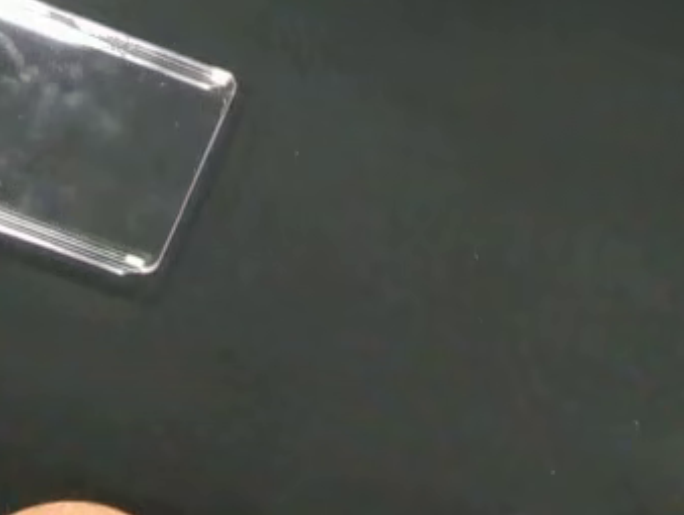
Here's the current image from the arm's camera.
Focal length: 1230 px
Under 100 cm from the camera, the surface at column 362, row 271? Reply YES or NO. YES
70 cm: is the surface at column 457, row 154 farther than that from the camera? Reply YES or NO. NO
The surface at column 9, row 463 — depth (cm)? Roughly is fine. 42 cm
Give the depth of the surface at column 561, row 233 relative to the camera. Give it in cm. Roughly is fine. 50 cm
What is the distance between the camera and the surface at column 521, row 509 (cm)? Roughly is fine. 45 cm
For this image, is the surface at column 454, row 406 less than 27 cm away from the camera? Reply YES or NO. NO
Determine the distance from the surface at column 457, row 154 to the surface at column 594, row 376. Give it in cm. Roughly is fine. 10 cm
